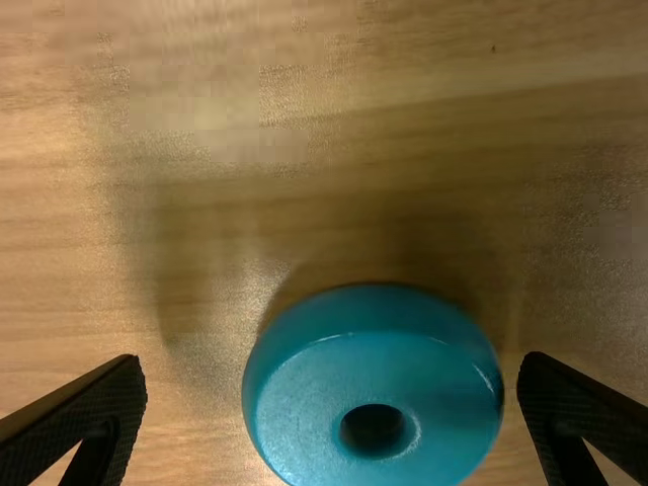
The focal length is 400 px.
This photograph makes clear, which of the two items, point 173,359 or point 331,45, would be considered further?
point 173,359

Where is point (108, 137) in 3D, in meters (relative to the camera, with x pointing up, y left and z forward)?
(0.022, 0.047, 0.084)

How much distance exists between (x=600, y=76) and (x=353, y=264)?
2.51 inches

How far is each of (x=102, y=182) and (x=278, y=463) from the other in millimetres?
78

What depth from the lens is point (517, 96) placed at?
0.261 feet

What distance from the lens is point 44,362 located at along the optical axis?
0.360ft

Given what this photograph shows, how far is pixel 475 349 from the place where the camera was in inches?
3.38

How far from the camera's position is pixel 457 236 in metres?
0.09

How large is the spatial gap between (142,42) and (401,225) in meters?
0.07

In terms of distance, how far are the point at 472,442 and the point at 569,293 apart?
0.143 feet

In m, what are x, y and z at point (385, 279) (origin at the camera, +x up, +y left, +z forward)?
(-0.009, -0.014, 0.097)

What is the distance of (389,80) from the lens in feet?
0.26

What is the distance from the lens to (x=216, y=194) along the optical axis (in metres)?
0.09

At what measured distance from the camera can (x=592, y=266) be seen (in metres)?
0.09

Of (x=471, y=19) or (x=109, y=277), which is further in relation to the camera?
(x=109, y=277)

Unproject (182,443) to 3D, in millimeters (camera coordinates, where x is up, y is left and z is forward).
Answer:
(-63, 45, 122)

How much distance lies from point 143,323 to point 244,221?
0.135ft

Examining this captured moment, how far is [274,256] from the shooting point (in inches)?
3.74

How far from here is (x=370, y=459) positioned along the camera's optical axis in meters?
0.09

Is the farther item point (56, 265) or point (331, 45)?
point (56, 265)
